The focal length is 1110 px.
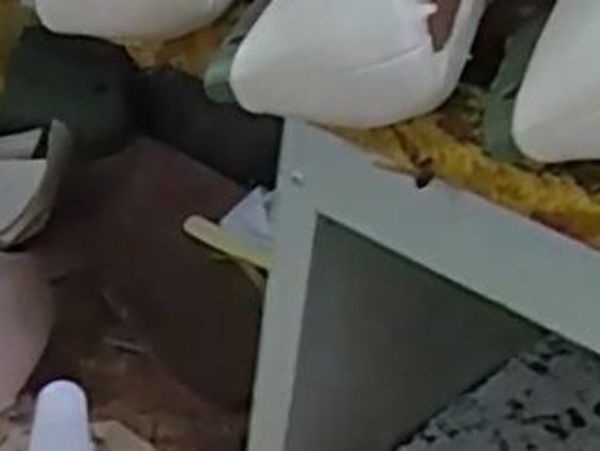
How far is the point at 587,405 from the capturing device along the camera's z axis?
69.3 centimetres

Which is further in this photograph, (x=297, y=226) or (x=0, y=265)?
(x=0, y=265)

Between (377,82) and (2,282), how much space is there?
1.235ft

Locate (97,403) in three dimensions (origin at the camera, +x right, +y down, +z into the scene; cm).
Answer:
(-12.3, 10.9, 67.1)

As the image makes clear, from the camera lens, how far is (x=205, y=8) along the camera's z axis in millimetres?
384

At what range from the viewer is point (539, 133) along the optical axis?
0.307 m

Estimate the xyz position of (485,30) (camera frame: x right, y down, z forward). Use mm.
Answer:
(60, -64, 379)

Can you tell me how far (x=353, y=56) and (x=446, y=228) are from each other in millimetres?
135

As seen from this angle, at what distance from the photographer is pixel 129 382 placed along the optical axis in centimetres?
68.6

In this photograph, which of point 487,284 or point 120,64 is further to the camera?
point 120,64

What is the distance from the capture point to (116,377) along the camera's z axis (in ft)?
2.264

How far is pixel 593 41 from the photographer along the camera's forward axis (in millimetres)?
302

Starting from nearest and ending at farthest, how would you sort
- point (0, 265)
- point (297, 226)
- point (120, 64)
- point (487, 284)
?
1. point (487, 284)
2. point (297, 226)
3. point (0, 265)
4. point (120, 64)

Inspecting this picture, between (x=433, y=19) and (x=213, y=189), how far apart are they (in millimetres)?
510

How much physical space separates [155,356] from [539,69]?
0.438 meters

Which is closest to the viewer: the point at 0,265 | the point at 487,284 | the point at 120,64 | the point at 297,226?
the point at 487,284

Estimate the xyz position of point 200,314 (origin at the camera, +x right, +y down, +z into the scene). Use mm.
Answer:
(-66, 58, 731)

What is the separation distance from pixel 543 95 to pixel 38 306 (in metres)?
0.429

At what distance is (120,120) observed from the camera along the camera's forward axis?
0.908m

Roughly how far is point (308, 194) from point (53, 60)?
44.2cm

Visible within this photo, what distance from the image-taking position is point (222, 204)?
818 mm

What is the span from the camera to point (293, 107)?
341mm
